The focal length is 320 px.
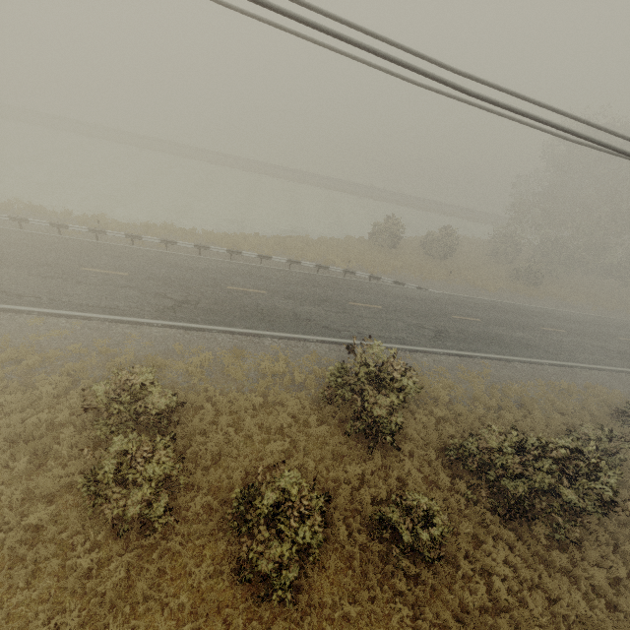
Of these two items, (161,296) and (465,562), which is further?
(161,296)

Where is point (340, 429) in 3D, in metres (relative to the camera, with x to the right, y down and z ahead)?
(0.99, 4.54, 12.47)

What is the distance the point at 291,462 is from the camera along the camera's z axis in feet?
33.9

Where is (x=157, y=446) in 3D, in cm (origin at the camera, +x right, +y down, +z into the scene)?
(-426, 356, 854)

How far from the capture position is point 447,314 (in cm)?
2142

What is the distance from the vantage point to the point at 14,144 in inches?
1321

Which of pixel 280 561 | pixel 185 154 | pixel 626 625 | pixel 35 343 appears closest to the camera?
pixel 280 561

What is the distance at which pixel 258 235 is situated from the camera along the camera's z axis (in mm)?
25516

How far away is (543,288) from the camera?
30.6 metres

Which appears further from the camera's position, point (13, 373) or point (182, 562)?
point (13, 373)

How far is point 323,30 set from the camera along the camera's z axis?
404cm

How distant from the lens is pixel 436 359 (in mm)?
17375

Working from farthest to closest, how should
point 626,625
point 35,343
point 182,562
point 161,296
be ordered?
point 161,296
point 35,343
point 626,625
point 182,562

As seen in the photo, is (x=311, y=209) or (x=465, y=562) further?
(x=311, y=209)

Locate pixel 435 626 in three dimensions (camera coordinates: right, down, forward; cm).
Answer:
(313, 807, 816)

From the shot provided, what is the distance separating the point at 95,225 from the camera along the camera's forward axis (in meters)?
21.0
